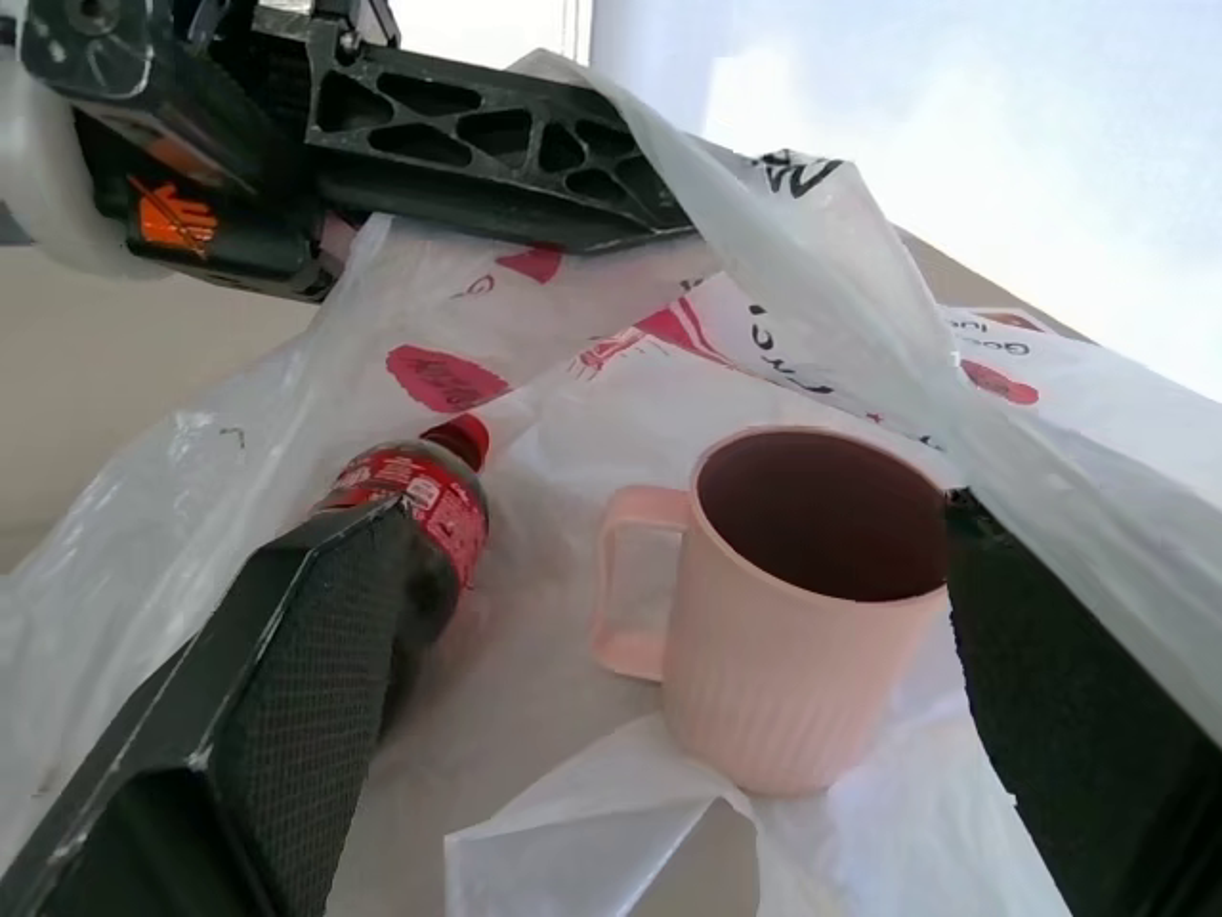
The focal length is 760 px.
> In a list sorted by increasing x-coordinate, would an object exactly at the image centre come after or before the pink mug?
Before
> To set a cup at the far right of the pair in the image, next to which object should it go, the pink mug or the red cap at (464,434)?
The pink mug
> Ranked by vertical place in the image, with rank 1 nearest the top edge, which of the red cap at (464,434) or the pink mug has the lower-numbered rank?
The red cap
